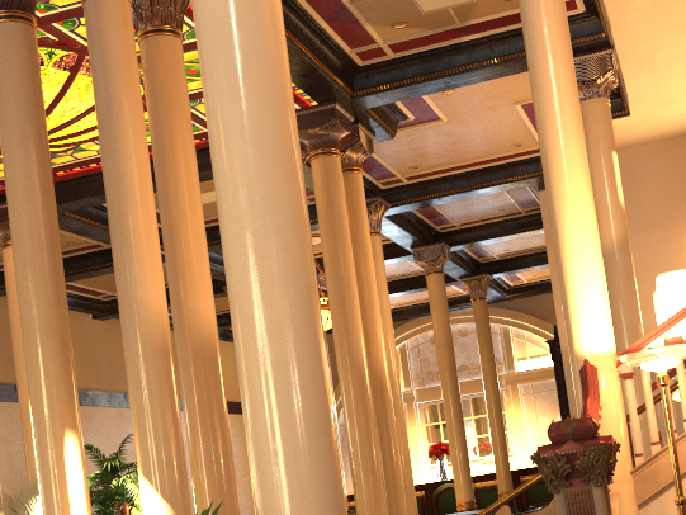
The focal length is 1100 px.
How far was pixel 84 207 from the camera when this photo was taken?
52.9 ft

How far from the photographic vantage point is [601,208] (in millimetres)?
12415

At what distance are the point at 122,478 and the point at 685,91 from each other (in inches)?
409

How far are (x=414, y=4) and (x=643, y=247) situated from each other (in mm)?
7699

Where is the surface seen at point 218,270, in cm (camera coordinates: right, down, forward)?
(-229, 28, 2120)

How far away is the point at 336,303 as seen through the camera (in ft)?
42.4

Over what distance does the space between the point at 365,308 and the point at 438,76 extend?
2886 mm

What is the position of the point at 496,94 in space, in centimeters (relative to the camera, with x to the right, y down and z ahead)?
(198, -209, 1455)

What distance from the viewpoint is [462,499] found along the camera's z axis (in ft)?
66.8

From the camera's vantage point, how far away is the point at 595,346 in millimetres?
7970

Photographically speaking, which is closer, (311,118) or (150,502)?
(150,502)

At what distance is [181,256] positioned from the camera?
920 centimetres

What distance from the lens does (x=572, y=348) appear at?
8074 mm

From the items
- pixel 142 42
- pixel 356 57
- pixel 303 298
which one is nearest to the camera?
pixel 303 298

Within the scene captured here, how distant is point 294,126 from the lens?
14.8 ft

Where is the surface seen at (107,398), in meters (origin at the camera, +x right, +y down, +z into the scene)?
(-4.96, 3.05, 24.04)

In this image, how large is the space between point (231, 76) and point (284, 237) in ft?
2.16

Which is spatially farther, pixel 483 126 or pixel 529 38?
pixel 483 126

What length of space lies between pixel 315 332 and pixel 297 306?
0.13 meters

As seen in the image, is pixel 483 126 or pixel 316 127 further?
pixel 483 126

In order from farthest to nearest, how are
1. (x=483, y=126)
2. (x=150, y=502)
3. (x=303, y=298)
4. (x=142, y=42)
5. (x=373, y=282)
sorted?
1. (x=483, y=126)
2. (x=373, y=282)
3. (x=142, y=42)
4. (x=150, y=502)
5. (x=303, y=298)

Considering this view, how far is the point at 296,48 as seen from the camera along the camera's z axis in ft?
38.2

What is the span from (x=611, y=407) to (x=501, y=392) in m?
21.6
